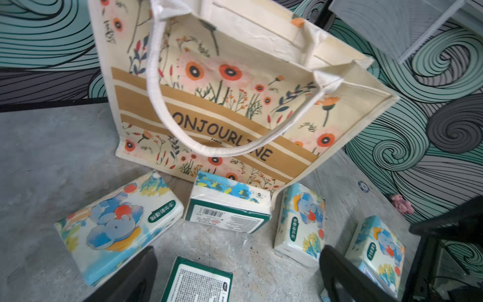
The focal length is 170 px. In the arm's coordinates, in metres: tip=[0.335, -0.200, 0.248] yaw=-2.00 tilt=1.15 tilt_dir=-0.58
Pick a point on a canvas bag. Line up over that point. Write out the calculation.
Canvas bag: at (235, 92)
Going straight down, the gripper lands at: (194, 276)
Error right in the image ≈ 0.008 m
Error up in the image ≈ 0.201 m
Image right, in the arm's axes = (cos(yaw), sin(yaw)) = (cos(-2.00), sin(-2.00)) = (-0.416, -0.909)
Image up, in the arm's axes = (-sin(yaw), cos(yaw)) = (0.909, -0.416)
Move = error right × image right + error up × image up = 0.008 × (-0.416, -0.909) + 0.201 × (0.909, -0.416) = (0.179, -0.091) m
Target = tip + move = (0.335, -0.200) + (0.179, -0.091) = (0.514, -0.291) m
Length of the move = √(0.179² + (-0.091)²) = 0.201 m
Already lined up (within 0.02 m)? 0.201 ≥ 0.02, so no
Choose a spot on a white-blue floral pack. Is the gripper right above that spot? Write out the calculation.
White-blue floral pack: at (109, 230)
Going straight down, the gripper lands at: (194, 276)
Error right in the image ≈ -0.121 m
Error up in the image ≈ 0.047 m
Image right, in the arm's axes = (cos(yaw), sin(yaw)) = (cos(-2.00), sin(-2.00)) = (-0.416, -0.909)
Image up, in the arm's axes = (-sin(yaw), cos(yaw)) = (0.909, -0.416)
Move = error right × image right + error up × image up = -0.121 × (-0.416, -0.909) + 0.047 × (0.909, -0.416) = (0.093, 0.090) m
Target = tip + move = (0.335, -0.200) + (0.093, 0.090) = (0.428, -0.110) m
Length of the move = √(0.093² + 0.090²) = 0.129 m
Lined up (within 0.02 m)? 0.129 ≥ 0.02, so no
